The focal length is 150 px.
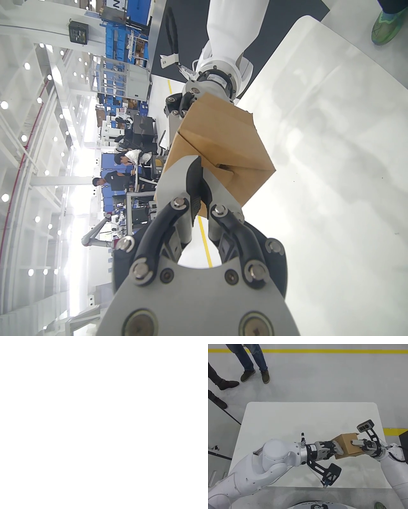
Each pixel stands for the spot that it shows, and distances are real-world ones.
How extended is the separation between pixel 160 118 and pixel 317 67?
13.482 ft

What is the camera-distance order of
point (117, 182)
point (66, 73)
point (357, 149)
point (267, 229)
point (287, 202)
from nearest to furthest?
point (357, 149), point (287, 202), point (267, 229), point (117, 182), point (66, 73)

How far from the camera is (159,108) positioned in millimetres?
4208

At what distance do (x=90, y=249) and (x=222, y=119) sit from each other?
6.306m

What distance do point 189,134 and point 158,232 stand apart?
0.079 m

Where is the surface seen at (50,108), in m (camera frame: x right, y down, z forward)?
(-5.575, -2.292, 5.333)

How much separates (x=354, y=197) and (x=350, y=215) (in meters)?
0.036

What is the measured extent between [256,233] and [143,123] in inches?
186.40

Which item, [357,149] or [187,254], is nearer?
[357,149]

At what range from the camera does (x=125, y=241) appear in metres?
0.071

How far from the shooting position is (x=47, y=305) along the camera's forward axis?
4028 millimetres

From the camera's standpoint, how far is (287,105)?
0.391 m

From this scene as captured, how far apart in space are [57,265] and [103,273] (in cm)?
165.6

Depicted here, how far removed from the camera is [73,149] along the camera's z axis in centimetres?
615.7

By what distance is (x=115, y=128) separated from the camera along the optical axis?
4.216 meters

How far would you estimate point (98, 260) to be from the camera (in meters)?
4.737

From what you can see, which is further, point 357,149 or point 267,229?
point 267,229

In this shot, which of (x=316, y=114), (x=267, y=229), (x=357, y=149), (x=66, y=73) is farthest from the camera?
(x=66, y=73)

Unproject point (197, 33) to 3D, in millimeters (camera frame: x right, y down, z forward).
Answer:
(-8, -715, 763)

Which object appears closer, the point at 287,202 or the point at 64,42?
the point at 287,202

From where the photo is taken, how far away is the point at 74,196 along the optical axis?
5.601m

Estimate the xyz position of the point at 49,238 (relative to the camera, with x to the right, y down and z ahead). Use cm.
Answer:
(-512.4, 236.6, 484.4)

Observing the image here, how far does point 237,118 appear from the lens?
0.159 m
